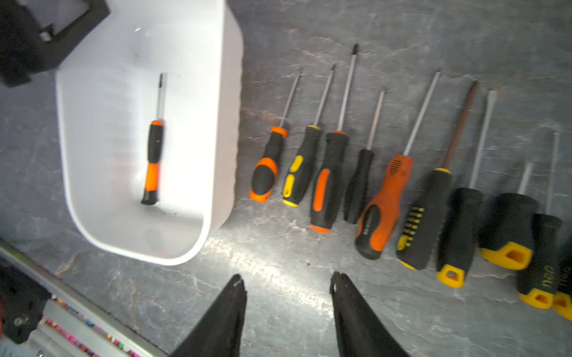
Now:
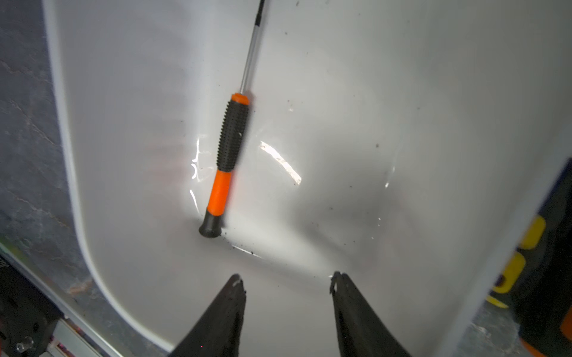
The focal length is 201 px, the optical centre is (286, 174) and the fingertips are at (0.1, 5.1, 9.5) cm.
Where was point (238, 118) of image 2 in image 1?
[156, 133]
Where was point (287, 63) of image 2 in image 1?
[179, 103]
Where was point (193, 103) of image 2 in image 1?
[134, 129]
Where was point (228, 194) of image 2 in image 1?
[157, 178]
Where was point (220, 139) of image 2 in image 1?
[148, 145]
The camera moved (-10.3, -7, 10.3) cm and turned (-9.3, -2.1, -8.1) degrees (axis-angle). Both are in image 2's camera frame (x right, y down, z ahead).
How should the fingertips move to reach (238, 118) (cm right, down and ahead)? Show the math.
In image 1: (156, 133)
Lens distortion: small
Without the rotation = (156, 133) rotated by (9.3, 2.1, 8.1) degrees = (169, 81)
Parallax in x = 169 - 238 = -69 px
Pixels from centre = 169 - 286 = -117 px
Depth = (focal length * move right - pixels from centre * move ahead) / parallax = (201 * (-10.3) - (-117) * 10.3) / (-69) = (-2070.3 - (-1205.1)) / (-69) = -865.2 / (-69) = 12.5 cm
Right of the camera: about -3.0 cm
Down from the camera: about -3.2 cm
Offset = (right, down, depth) - fingertips = (-3.0, -3.2, 12.5) - (0.1, 5.1, 9.5) = (-3.1, -8.3, 3.0) cm
Would closing now pinch that exact spot? no
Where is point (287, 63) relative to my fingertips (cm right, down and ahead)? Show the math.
In image 1: (179, 103)
Lens distortion: small
Without the rotation = (179, 103) rotated by (9.3, 2.1, 8.1) degrees = (194, 50)
Parallax in x = 194 - 287 = -93 px
Pixels from centre = 194 - 286 = -92 px
Depth = (focal length * move right - pixels from centre * move ahead) / parallax = (201 * (-10.3) - (-92) * 10.3) / (-93) = (-2070.3 - (-947.6)) / (-93) = -1122.7 / (-93) = 12.1 cm
Right of the camera: about 0.0 cm
Down from the camera: about -6.3 cm
Offset = (right, down, depth) - fingertips = (0.0, -6.3, 12.1) - (0.1, 5.1, 9.5) = (-0.1, -11.4, 2.6) cm
Would closing now pinch that exact spot? no
